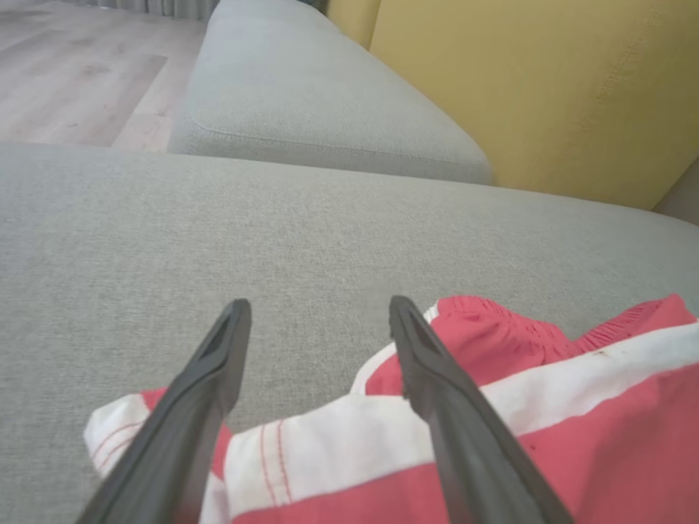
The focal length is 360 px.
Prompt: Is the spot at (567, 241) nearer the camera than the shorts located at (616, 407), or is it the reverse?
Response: The shorts located at (616, 407).

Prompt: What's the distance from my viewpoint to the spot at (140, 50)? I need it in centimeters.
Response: 193.2 cm.

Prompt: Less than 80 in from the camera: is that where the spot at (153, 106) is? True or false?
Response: True.

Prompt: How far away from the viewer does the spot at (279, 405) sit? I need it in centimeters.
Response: 16.3 cm.

